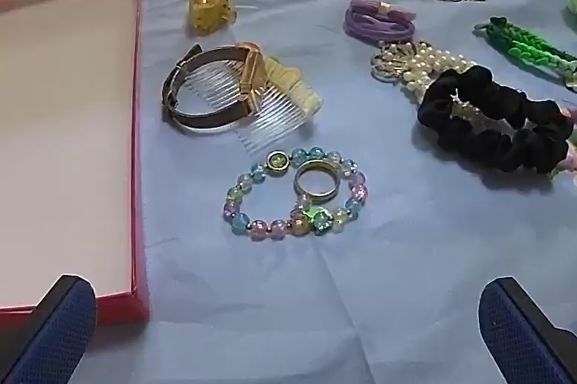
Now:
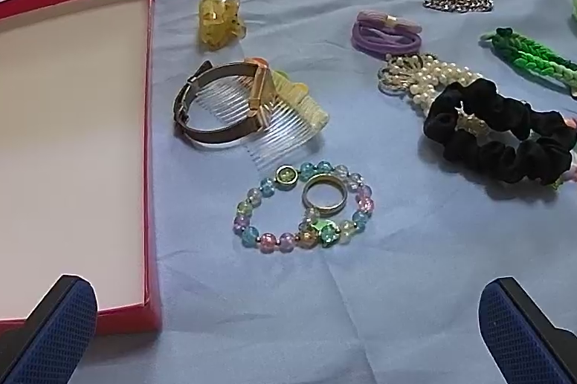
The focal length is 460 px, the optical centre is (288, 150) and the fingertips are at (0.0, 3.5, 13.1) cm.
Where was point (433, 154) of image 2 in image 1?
[427, 142]
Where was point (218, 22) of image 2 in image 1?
[209, 6]
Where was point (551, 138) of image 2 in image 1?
[547, 127]
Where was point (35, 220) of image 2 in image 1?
[21, 207]
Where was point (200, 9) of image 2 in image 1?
out of view
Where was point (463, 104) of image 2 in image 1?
[458, 91]
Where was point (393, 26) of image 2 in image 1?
[387, 13]
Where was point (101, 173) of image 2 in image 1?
[89, 158]
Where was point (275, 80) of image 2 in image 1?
[267, 65]
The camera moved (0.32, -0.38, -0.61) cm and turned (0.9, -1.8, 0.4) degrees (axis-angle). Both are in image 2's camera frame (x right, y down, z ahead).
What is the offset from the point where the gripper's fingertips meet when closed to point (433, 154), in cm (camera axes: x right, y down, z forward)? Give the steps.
Match in image 1: (427, 142)
Lens distortion: too large to triangulate
Depth ≈ 25.8 cm
Right of the camera ≈ 8.4 cm
Down from the camera ≈ 0.3 cm
From the fingertips = (right, down, depth) - fingertips = (8.4, 0.3, 25.8) - (0.0, 3.5, 13.1) = (8.4, -3.2, 12.7) cm
Between the fingers? no
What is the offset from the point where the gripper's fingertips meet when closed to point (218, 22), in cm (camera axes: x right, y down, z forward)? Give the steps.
Match in image 1: (209, 6)
Lens distortion: small
Corrected for the turn = (209, 6) rotated by (-0.9, 1.8, -0.4) degrees = (223, 15)
Disparity in y = 15 - 22 = -7 px, too small to triangulate
Depth ≈ 30.9 cm
Right of the camera ≈ -4.8 cm
Down from the camera ≈ -8.9 cm
From the fingertips = (right, down, depth) - fingertips = (-4.8, -8.9, 30.9) - (0.0, 3.5, 13.1) = (-4.8, -12.4, 17.8) cm
Between the fingers? no
